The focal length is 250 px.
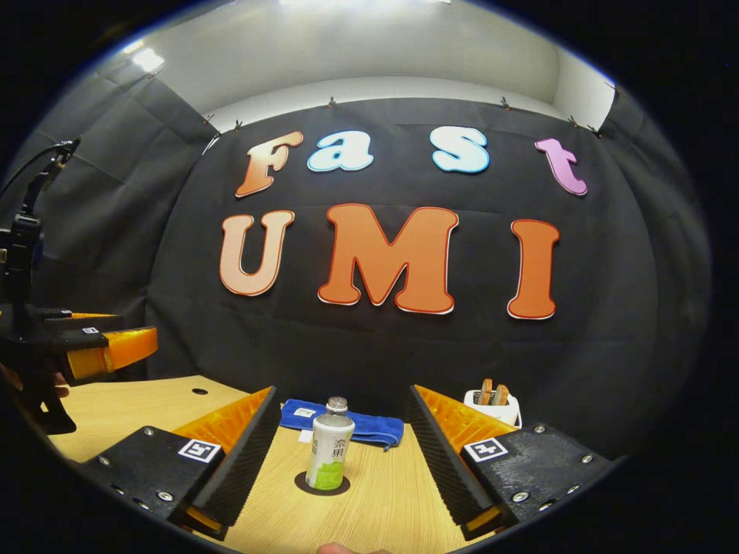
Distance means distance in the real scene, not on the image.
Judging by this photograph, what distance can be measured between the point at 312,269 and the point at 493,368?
55.2cm

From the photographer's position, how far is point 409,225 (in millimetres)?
620

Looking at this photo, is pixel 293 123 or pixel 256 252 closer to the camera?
pixel 256 252

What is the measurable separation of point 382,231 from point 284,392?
0.583m

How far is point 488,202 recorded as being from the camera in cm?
60.7

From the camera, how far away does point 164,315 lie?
2.220ft

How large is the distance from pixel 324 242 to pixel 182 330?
0.629 meters

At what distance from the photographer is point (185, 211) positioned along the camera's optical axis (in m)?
0.803

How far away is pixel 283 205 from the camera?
28.67 inches

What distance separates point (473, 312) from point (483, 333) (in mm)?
63

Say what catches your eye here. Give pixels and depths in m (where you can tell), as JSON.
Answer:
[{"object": "water bottle", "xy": [330, 454]}, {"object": "wooden table", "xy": [386, 500]}, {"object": "dark round coaster", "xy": [323, 492]}, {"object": "white toaster", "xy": [499, 412], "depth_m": 0.346}, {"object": "folded blue cloth", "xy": [374, 428], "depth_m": 0.484}]

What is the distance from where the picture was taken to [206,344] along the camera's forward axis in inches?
26.08

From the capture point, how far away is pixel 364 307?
597 millimetres

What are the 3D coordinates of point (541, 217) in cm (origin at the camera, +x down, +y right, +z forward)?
(-19.4, 49.8, 56.1)

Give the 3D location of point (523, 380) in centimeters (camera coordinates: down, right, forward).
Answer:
(29.4, 40.7, 49.5)

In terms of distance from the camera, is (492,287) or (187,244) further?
(187,244)

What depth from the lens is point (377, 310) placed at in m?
0.590

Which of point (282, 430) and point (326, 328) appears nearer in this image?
point (282, 430)
